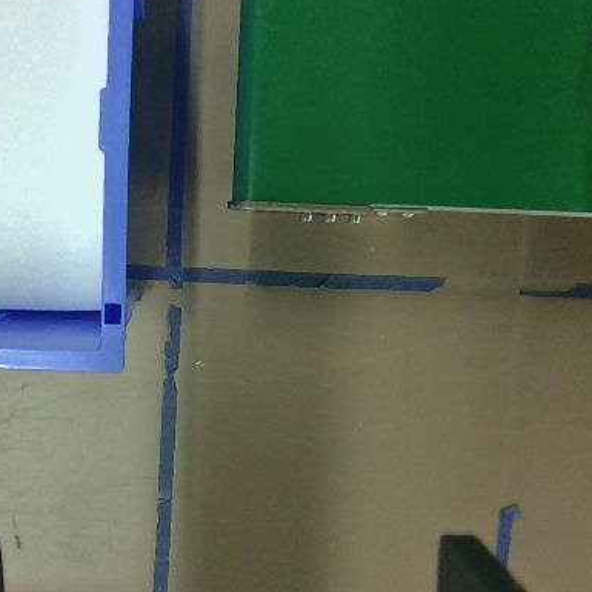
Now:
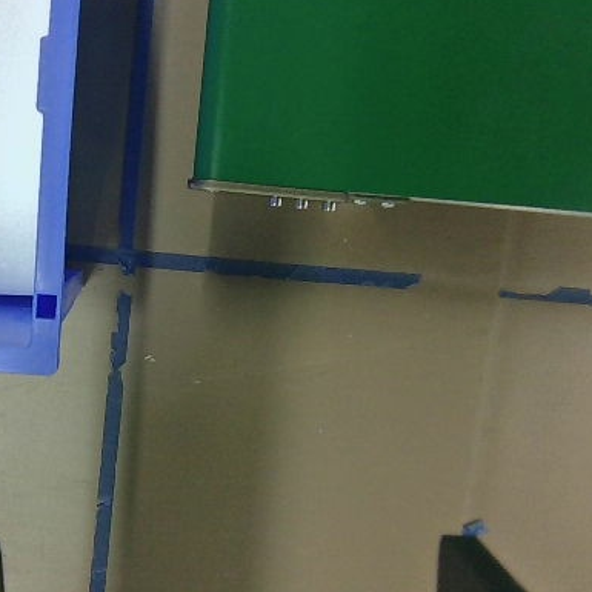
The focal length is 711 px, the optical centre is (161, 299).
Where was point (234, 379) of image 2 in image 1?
[278, 380]
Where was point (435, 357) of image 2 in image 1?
[464, 353]
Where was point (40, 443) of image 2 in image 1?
[105, 444]
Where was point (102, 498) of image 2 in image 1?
[162, 493]
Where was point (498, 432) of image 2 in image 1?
[528, 422]
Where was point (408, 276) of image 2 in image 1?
[433, 279]
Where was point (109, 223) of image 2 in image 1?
[159, 244]
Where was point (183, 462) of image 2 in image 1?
[235, 457]
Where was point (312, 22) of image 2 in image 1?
[331, 59]
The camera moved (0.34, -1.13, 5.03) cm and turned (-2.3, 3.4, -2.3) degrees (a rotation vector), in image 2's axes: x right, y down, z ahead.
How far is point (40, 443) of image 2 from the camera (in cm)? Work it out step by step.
Match in image 1: (105, 444)
Lens distortion: small
Without the rotation = (105, 444) rotated by (2.3, -3.4, 2.3) degrees = (58, 412)
Shift in y = 412 - 443 = -31 px
Pixels from centre = 412 - 299 = 113 px
Depth = (focal length * move down - pixels from centre * move ahead) / shift = (711 * (-1.13) - 113 * 5.03) / (-31) = (-803.43 - 568.39) / (-31) = -1371.82 / (-31) = 44.3 cm
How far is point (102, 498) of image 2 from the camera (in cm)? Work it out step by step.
Match in image 1: (162, 493)
Lens distortion: small
Without the rotation = (162, 493) rotated by (2.3, -3.4, 2.3) degrees = (113, 462)
Shift in y = 462 - 498 = -36 px
Pixels from centre = 462 - 299 = 163 px
Depth = (focal length * move down - pixels from centre * move ahead) / shift = (711 * (-1.13) - 163 * 5.03) / (-36) = (-803.43 - 819.89) / (-36) = -1623.32 / (-36) = 45.1 cm
